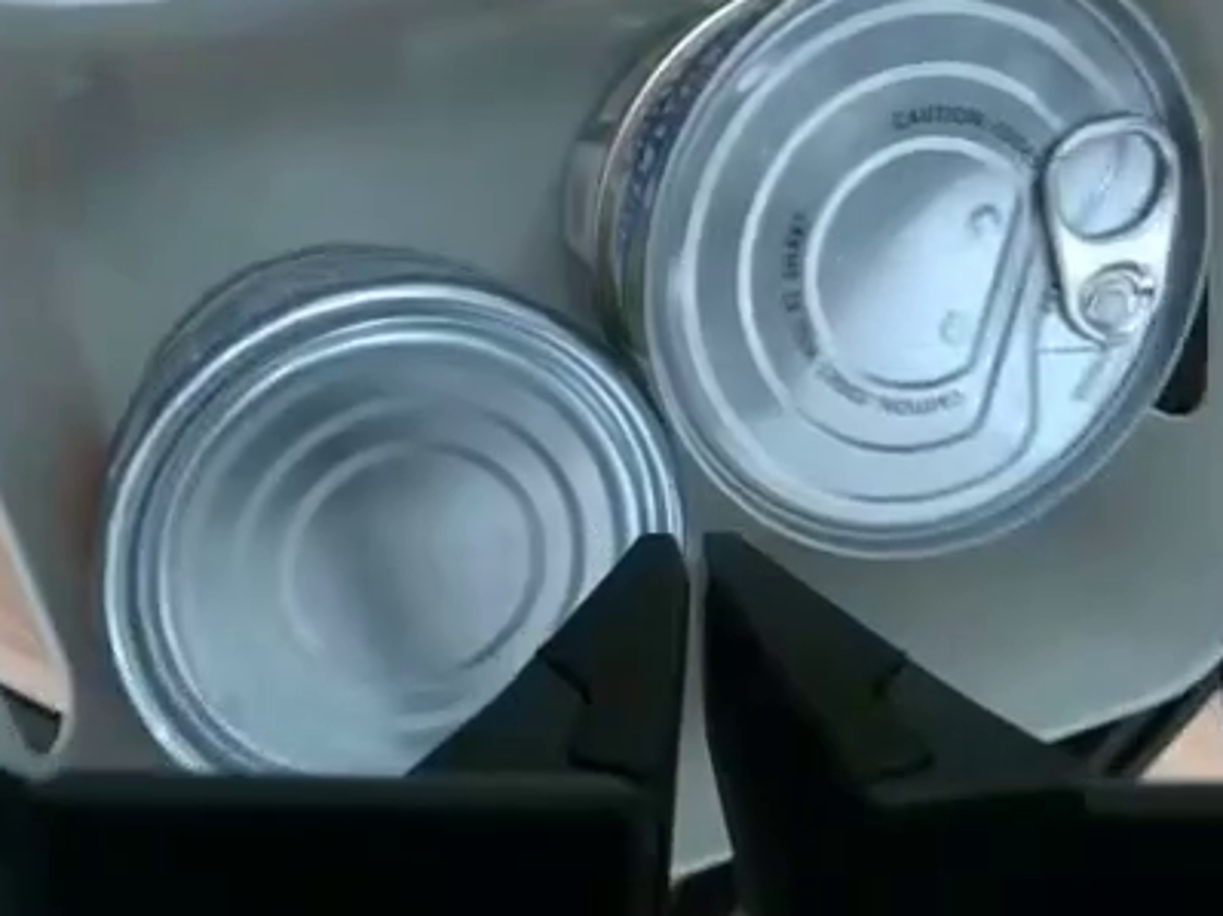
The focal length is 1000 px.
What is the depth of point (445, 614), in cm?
13.8
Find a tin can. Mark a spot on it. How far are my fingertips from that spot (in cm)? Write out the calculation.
Where the fingertips would meet: at (692, 571), depth ≈ 10.9 cm
Tin can: at (393, 476), depth ≈ 13.2 cm
Ahead = object depth − fingertip depth = 13.2 − 10.9 = 2.3 cm
Right of the fingertips ≈ -3.7 cm
Down from the fingertips ≈ -0.9 cm
Distance = √(ahead² + right² + down²) = √(2.3² + (-3.7)² + (-0.9)²) = 4.4 cm
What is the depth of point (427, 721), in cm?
13.9
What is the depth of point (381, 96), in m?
0.183
